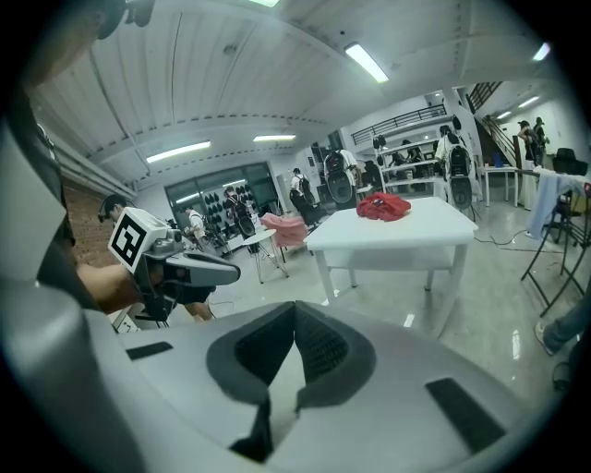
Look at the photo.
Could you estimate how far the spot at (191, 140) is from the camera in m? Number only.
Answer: 2.21
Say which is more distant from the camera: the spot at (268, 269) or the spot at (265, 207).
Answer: spot at (265, 207)
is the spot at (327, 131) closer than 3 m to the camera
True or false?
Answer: false
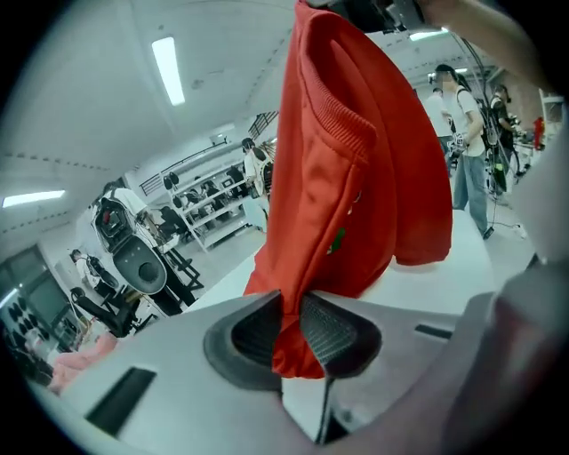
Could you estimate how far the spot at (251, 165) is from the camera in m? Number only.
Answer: 1.74
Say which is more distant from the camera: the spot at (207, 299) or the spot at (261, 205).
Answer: spot at (261, 205)
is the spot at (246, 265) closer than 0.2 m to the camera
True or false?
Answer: false
